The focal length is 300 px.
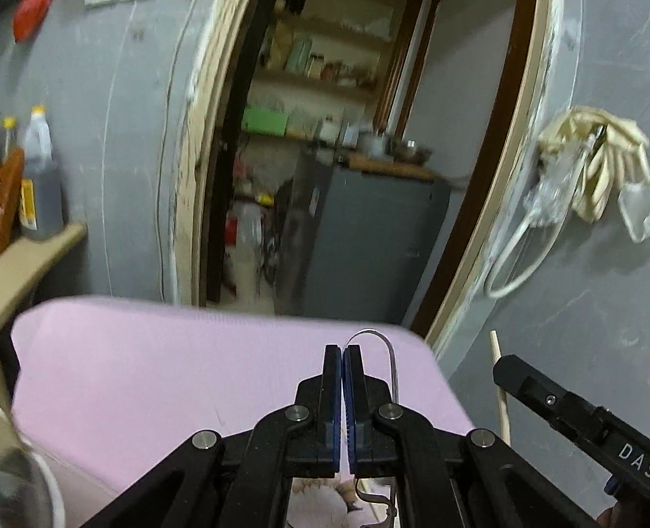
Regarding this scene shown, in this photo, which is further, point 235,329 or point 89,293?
point 89,293

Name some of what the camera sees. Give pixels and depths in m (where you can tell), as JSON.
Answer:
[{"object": "doorway", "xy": [335, 135], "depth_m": 1.672}, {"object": "clear ladle-like bowl", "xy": [8, 487]}, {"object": "pink-covered table", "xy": [152, 367], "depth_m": 0.243}, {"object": "grey cabinet", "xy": [363, 242], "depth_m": 1.047}, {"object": "thin looped wire handle", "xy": [383, 342]}]

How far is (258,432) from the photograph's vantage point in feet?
0.225

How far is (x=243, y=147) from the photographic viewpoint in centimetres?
164.1

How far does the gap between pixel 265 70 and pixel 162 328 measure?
66.17 inches

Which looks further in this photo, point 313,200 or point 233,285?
point 233,285

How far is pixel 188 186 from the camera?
508 mm

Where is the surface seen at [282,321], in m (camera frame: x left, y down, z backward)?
(0.051, 0.070, -0.352)

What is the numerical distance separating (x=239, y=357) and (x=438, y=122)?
132.6cm

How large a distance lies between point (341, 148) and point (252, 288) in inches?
37.63

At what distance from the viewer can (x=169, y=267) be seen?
564 mm

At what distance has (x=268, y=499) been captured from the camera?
0.153 feet

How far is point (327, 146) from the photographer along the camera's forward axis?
165.8cm

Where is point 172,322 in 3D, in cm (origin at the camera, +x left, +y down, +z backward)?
(16.8, 6.2, -29.1)

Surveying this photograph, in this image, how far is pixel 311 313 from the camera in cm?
114.7

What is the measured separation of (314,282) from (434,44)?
4.772ft

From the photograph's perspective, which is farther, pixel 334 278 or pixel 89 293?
pixel 334 278

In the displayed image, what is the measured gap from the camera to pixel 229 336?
0.307 metres
